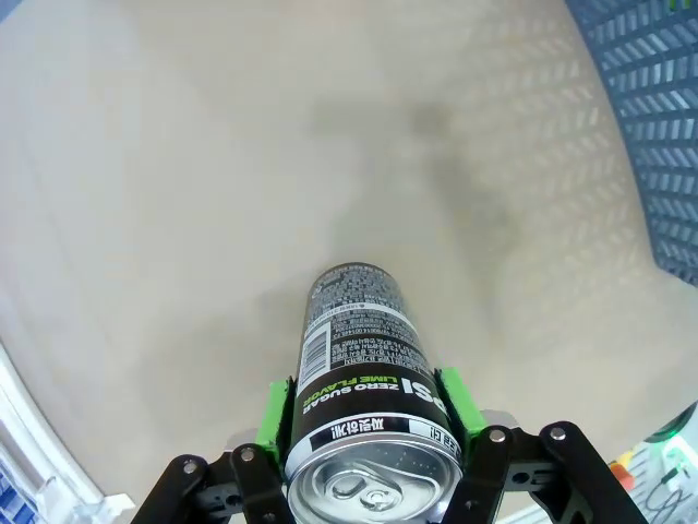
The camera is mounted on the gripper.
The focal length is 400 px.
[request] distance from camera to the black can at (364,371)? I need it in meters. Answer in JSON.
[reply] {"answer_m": 0.113}
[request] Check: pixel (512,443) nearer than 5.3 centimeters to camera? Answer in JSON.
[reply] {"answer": false}
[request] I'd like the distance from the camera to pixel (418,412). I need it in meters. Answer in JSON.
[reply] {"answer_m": 0.098}
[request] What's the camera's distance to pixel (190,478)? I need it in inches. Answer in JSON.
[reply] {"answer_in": 3.4}
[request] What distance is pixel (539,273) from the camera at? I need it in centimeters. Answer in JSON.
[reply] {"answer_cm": 23.8}
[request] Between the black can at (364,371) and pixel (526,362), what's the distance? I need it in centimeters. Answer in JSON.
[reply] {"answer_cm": 18.6}
